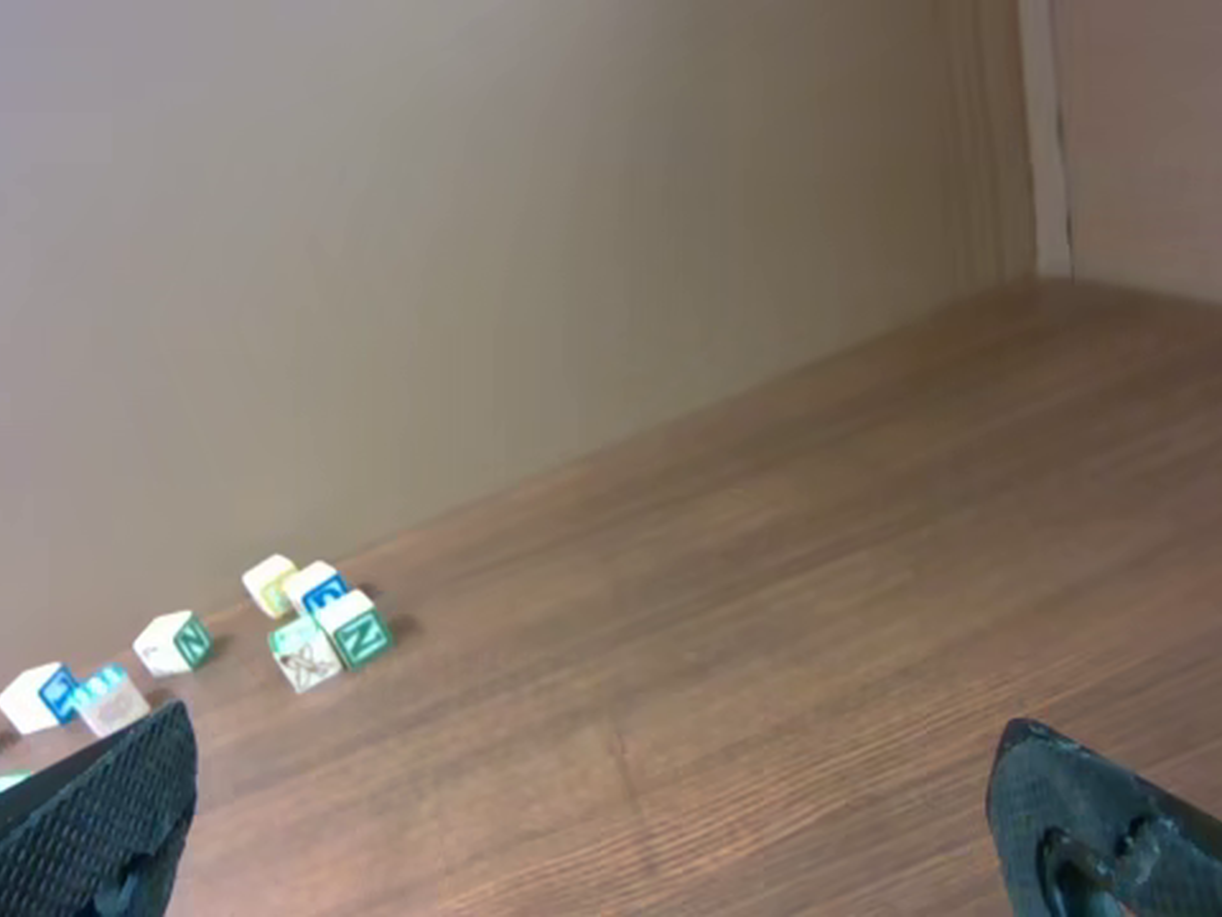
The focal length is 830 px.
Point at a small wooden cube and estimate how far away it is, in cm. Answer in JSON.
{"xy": [174, 645], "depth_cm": 53.9}
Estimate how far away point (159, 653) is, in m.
0.541
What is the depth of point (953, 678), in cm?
33.9
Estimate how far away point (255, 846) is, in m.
0.377
